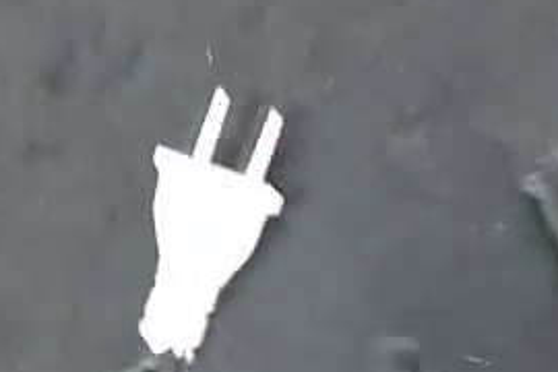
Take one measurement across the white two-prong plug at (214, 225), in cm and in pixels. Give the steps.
Physical size ≈ 2.3 cm
Edges: (154, 221), (263, 230)
Size in pixels = √((263 − 154)² + (230 − 221)²) = 109 px
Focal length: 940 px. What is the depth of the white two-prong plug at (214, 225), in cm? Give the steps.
Distance = focal length × physical size ÷ size in pixels = 940 × 2.3 ÷ 109 = 19.8 cm
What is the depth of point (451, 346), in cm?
19.8
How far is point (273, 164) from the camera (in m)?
0.197
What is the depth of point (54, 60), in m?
0.194
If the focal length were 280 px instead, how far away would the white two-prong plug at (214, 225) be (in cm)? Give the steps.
Distance = focal length × physical size ÷ size in pixels = 280 × 2.3 ÷ 109 = 5.9 cm
